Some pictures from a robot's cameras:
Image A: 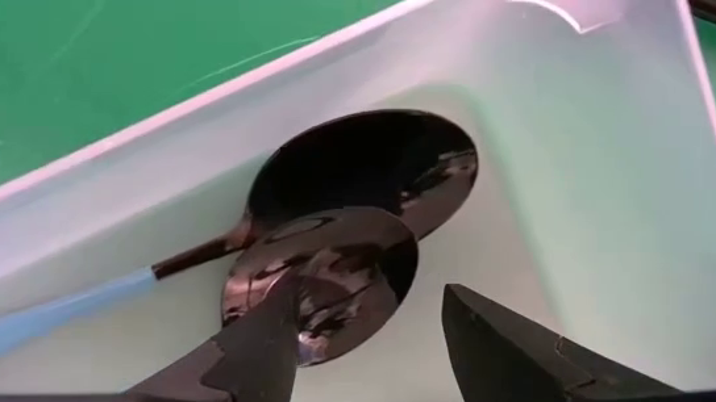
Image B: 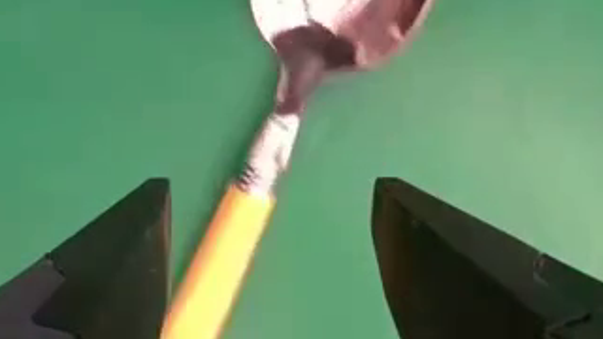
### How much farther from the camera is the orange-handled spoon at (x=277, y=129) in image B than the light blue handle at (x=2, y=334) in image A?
4.6cm.

